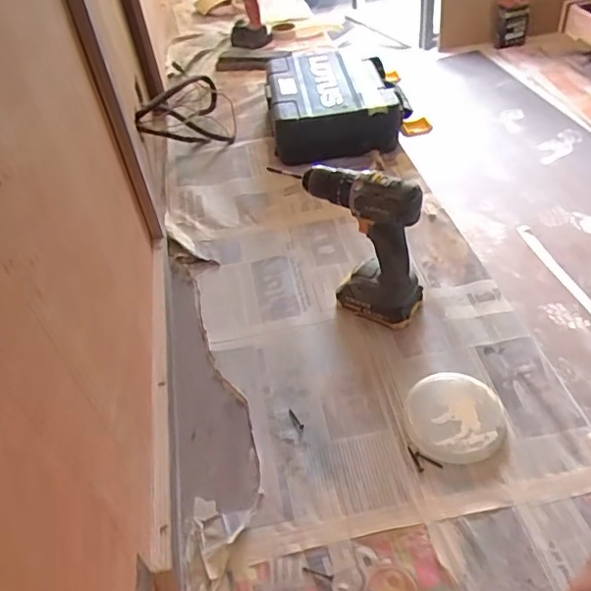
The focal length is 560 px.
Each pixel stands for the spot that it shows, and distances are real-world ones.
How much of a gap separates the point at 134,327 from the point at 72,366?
240mm

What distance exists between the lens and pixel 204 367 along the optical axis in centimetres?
78.4

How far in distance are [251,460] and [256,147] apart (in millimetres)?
729

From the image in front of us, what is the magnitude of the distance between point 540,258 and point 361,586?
1593 mm

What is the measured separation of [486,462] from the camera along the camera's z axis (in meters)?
0.639

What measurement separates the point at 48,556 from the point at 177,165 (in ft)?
3.031

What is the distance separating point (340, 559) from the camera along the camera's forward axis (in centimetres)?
58.3

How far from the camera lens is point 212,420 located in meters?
0.717

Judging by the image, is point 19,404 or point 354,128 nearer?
point 19,404

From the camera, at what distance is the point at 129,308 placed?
2.281 ft

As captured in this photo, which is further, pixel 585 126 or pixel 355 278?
pixel 585 126

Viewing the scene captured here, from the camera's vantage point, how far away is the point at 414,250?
2.977 ft

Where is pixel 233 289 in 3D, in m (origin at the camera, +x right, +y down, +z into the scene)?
(-0.099, -0.010, 0.886)

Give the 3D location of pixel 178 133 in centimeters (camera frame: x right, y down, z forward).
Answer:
(-24.7, -34.3, 118.3)

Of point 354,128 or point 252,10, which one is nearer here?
point 354,128

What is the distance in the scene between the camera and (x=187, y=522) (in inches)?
24.18

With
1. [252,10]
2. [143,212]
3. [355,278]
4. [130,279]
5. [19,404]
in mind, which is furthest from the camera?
[252,10]

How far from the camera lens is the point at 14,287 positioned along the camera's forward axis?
0.388 metres

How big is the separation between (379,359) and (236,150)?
64.2 cm

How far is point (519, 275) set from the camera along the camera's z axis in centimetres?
185.7

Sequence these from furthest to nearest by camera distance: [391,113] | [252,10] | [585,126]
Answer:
[585,126], [252,10], [391,113]

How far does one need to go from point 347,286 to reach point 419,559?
376 millimetres

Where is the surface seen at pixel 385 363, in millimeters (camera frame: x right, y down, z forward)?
(121, 92, 755)
